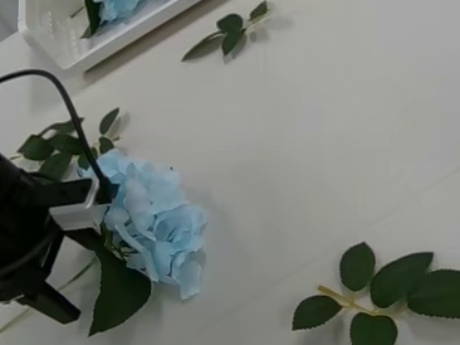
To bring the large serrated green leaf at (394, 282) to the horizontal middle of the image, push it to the left.
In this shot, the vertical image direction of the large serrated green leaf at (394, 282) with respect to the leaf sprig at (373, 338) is up.
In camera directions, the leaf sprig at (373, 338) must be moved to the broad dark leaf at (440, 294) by 51 mm to the right, 26 mm up and 14 mm forward.
